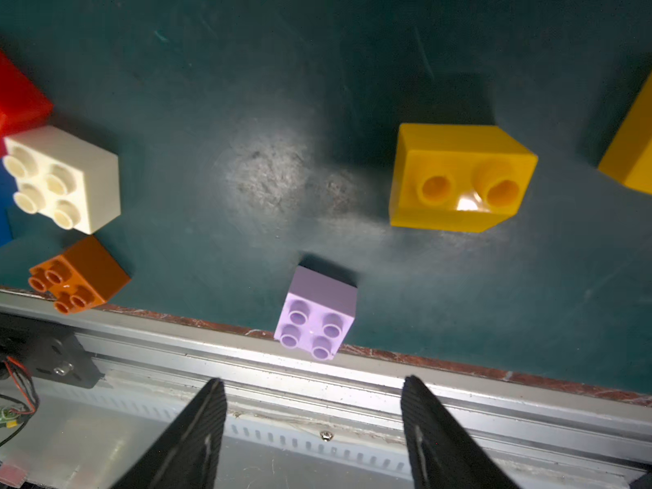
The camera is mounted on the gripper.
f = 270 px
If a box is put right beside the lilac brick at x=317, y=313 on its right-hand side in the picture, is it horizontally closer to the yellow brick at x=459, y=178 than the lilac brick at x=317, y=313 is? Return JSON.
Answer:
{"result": "yes"}
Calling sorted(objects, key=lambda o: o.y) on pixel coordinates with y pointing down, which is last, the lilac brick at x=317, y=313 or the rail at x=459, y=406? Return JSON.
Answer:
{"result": "the rail"}
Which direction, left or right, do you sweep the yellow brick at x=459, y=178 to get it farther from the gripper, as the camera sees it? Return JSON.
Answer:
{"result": "right"}
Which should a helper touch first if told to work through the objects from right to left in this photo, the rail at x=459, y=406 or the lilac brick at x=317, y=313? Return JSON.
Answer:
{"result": "the rail"}
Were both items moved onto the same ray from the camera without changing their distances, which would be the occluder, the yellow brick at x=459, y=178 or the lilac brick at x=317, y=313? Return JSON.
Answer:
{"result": "the yellow brick"}
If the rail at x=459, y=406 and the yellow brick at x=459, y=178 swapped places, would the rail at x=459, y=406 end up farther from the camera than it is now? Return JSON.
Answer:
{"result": "no"}
